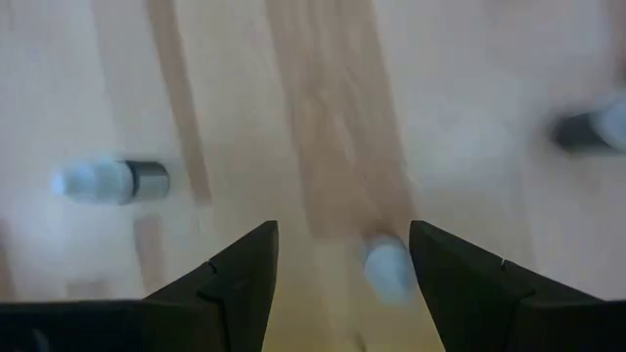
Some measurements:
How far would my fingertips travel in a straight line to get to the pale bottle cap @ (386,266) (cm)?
2.3
